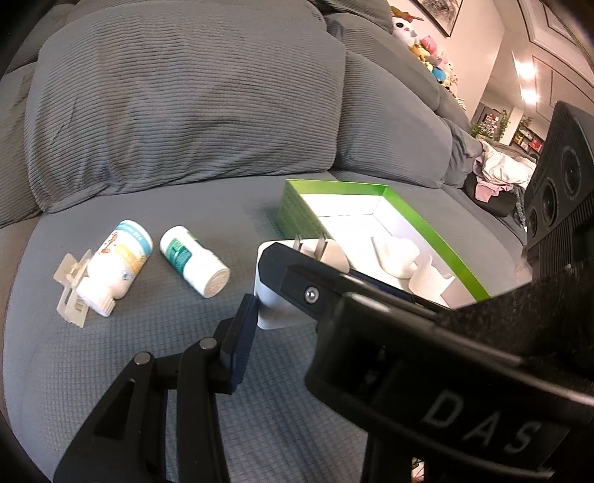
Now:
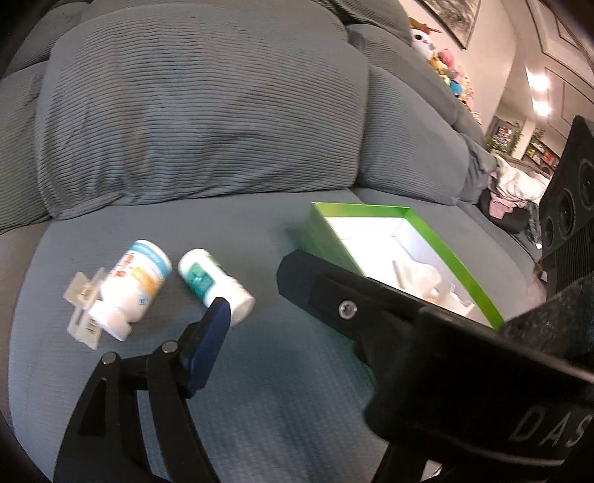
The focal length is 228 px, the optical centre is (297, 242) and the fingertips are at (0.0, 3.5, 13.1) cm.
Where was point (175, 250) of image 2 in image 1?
[157, 230]
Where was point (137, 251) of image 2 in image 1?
[121, 230]
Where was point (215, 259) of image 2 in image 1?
[193, 234]
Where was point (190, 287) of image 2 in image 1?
[170, 261]
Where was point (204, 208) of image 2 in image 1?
[186, 193]
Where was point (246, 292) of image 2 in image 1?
[221, 264]
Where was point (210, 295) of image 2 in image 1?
[188, 267]
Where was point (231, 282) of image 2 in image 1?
[208, 255]
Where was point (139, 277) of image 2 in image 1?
[122, 254]
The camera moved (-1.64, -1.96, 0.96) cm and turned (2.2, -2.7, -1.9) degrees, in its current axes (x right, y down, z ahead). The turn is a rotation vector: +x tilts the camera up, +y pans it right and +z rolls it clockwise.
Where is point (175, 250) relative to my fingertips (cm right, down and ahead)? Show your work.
Match in image 1: (157, 230)
Lens distortion: too large to triangulate
Estimated depth ≈ 25.8 cm
Right of the camera ≈ -15.5 cm
Down from the camera ≈ 0.9 cm
From the fingertips = (right, down, depth) - fingertips = (-15.5, 0.9, 25.8) - (0.0, 3.5, 13.1) = (-15.5, -2.6, 12.7) cm
If I closed now, would that point be between the fingertips? no
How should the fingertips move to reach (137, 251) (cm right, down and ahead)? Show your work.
Match in image 1: (121, 230)
Lens distortion: too large to triangulate
Estimated depth ≈ 17.8 cm
Right of the camera ≈ -15.3 cm
Down from the camera ≈ 0.8 cm
From the fingertips = (right, down, depth) - fingertips = (-15.3, 0.8, 17.8) - (0.0, 3.5, 13.1) = (-15.3, -2.7, 4.7) cm
If I closed now, would that point be between the fingertips? no
